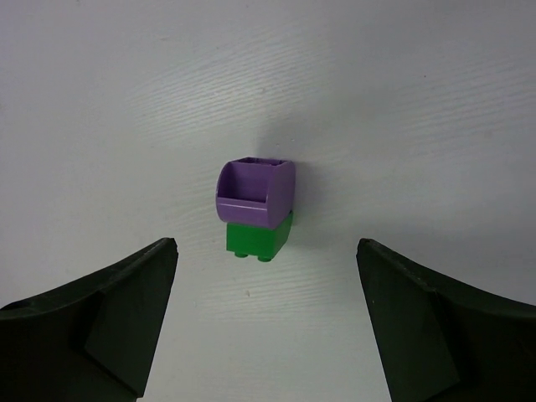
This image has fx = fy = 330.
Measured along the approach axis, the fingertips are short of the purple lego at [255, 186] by 4.6 cm.
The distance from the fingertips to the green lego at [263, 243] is 5.3 cm.
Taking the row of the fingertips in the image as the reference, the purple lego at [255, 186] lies above it.
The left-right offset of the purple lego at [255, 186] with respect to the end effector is 0.6 cm left.
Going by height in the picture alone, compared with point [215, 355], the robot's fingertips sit higher.
